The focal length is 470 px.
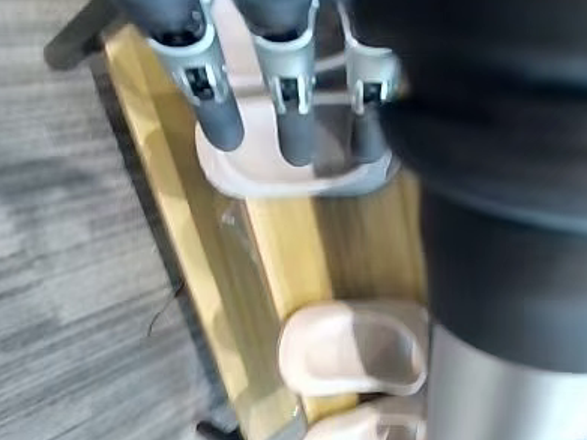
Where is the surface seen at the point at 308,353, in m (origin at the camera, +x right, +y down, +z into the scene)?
(0.015, 0.137, 0.468)

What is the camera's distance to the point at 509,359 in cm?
8.1

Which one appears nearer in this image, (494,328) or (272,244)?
(494,328)

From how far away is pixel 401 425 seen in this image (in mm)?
538

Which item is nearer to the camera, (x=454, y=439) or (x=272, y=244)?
(x=454, y=439)

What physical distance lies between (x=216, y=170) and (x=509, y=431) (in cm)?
35.7

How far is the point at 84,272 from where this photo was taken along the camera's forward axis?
64.0 centimetres

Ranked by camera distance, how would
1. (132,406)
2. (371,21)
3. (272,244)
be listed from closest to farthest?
1. (371,21)
2. (272,244)
3. (132,406)

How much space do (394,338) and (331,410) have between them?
110mm

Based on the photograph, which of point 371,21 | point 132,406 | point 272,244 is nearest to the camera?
point 371,21

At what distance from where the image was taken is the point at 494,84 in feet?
0.212

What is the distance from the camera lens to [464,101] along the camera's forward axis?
2.70 inches

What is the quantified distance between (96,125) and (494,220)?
0.662 metres

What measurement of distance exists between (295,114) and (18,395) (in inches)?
23.03

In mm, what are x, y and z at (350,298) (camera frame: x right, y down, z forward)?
(67, 91, 539)

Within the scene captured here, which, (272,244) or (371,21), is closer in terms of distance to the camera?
(371,21)

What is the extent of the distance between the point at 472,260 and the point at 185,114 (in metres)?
0.578

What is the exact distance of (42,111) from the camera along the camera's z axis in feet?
2.049

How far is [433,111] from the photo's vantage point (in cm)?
7.3

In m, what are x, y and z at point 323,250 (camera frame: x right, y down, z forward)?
(0.034, 0.033, 0.522)

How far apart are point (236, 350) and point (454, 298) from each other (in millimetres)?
606

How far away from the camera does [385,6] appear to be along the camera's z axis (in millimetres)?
73

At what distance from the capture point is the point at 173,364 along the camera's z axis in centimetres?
70.9
